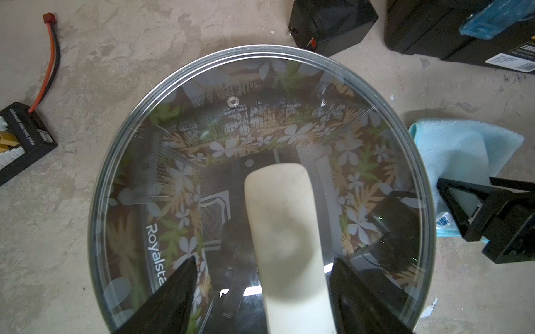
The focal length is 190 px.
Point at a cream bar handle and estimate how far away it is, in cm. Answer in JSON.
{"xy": [286, 220], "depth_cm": 10.8}
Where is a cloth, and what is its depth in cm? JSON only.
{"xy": [463, 156], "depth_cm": 27.7}
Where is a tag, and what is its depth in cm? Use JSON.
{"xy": [442, 223], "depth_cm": 26.4}
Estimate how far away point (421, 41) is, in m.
0.276
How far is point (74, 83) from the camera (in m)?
0.268
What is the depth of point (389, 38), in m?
0.296
